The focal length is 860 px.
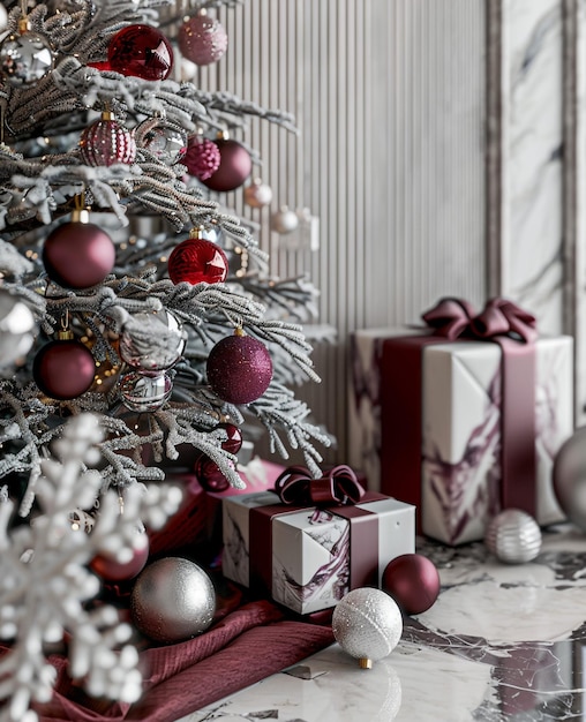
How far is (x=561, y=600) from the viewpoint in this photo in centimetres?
124

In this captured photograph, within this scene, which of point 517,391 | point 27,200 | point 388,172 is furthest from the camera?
point 388,172

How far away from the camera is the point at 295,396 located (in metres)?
1.65

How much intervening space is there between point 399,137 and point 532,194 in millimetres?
423

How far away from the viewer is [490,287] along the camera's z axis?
2.01 metres

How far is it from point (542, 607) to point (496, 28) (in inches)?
51.4

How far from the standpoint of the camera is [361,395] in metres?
1.64

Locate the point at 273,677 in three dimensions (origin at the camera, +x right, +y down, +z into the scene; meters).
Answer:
(-0.02, 0.37, 1.02)

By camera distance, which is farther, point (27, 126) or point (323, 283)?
point (323, 283)

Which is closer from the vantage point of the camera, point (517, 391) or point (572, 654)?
point (572, 654)

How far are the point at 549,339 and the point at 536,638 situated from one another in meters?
0.63

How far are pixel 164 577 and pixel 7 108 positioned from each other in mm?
593

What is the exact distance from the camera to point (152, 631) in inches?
40.7

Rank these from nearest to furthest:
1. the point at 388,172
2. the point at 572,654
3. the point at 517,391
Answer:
the point at 572,654 < the point at 517,391 < the point at 388,172

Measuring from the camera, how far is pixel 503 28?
1.92 meters

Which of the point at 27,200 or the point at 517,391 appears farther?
the point at 517,391

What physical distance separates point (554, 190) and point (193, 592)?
1460 millimetres

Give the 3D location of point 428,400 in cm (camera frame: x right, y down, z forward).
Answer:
(23, 7, 147)

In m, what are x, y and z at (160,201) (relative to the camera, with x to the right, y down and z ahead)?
(-0.15, -0.19, 1.00)

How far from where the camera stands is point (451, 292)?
194 cm

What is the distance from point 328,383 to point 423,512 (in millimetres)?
336

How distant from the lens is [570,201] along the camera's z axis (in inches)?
82.0

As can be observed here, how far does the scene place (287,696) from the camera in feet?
3.18
